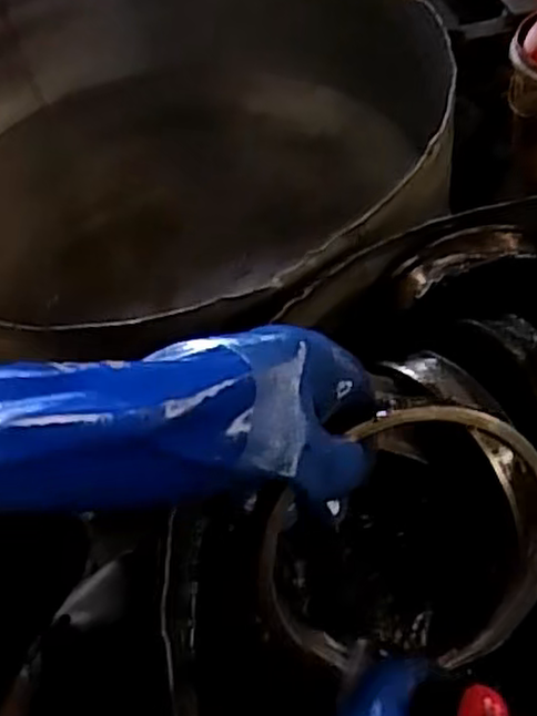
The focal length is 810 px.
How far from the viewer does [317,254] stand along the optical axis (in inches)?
23.31

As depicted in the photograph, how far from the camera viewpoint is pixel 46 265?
0.955 meters

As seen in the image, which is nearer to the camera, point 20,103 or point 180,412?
point 180,412

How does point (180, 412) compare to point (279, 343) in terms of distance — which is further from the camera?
point (279, 343)

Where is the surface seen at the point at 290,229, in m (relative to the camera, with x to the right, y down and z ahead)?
(0.027, -0.151, 0.949)

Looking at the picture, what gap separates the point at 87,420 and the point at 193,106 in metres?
0.802

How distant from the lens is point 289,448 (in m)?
0.383

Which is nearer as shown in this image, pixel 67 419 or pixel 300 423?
pixel 67 419

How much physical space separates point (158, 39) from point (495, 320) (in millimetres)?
652

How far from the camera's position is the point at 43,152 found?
3.361ft

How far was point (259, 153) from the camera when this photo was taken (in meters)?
1.020

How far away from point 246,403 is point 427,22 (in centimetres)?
66.0

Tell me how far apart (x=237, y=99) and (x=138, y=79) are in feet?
0.415

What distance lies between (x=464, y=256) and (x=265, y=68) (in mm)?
537

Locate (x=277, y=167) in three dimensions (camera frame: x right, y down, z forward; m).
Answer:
(0.013, -0.237, 1.004)

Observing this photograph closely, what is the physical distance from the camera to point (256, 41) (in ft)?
3.260

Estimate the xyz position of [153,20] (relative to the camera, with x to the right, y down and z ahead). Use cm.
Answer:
(-13.8, -41.1, 99.7)

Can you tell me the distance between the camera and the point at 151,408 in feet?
1.138

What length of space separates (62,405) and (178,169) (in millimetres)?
746

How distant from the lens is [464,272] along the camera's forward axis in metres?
0.577

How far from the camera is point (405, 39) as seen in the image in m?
0.910

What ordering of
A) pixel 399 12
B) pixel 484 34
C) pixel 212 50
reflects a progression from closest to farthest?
pixel 399 12
pixel 212 50
pixel 484 34

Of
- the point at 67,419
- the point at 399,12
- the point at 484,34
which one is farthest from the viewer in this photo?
the point at 484,34
